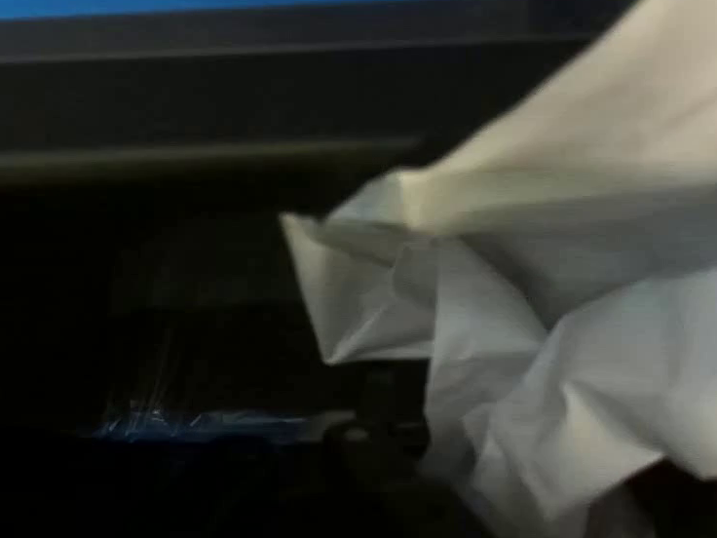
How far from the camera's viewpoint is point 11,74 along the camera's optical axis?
105 mm

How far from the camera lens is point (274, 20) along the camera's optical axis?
0.102 metres

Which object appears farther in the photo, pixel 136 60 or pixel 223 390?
pixel 223 390

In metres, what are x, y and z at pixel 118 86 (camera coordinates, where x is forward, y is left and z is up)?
(0.102, 0.033, 0.025)

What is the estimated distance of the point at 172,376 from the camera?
497 millimetres

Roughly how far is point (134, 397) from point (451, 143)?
0.443 meters

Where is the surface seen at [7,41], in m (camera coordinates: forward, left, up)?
(0.107, 0.051, 0.033)

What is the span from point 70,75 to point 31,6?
0.014 meters

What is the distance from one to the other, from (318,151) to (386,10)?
22mm

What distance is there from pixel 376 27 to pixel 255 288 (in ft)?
1.366

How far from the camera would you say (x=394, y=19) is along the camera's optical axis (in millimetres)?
99

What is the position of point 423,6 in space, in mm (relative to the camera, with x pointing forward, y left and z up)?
(99, -9, 36)

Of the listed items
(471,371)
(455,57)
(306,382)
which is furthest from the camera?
(306,382)

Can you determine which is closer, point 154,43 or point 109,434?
point 154,43

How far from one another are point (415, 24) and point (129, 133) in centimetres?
4.2

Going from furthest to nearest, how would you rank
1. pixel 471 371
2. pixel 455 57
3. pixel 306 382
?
pixel 306 382 → pixel 471 371 → pixel 455 57

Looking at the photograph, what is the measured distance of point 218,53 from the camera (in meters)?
0.101

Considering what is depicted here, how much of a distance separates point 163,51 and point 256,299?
408 mm

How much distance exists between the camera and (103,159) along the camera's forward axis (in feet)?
0.329

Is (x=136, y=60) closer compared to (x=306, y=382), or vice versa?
(x=136, y=60)

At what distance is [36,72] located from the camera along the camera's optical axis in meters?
0.104

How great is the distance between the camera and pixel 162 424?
1.614 feet

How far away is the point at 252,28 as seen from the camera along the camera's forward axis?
10.2 cm
